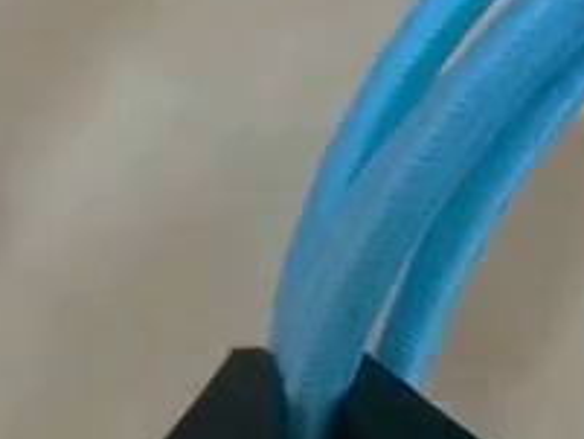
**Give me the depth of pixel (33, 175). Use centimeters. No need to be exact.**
21

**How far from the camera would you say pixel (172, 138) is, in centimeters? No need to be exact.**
22

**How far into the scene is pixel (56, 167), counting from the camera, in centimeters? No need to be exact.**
21

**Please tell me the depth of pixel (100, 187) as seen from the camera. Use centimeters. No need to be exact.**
22

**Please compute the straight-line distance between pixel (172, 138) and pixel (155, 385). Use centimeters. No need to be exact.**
6

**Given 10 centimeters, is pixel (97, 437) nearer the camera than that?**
Nope

